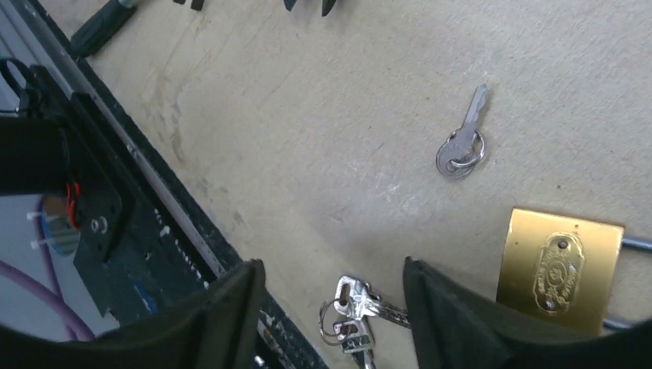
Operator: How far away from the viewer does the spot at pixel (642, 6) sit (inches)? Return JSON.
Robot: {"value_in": 4.2}
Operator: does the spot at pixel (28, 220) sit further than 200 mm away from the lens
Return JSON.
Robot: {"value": true}
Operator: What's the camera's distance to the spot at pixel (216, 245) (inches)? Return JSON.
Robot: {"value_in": 9.1}
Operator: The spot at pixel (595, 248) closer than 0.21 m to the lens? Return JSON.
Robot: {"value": true}
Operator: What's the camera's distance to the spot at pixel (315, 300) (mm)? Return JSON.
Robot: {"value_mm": 186}
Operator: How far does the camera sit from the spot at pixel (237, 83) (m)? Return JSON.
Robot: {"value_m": 0.210}
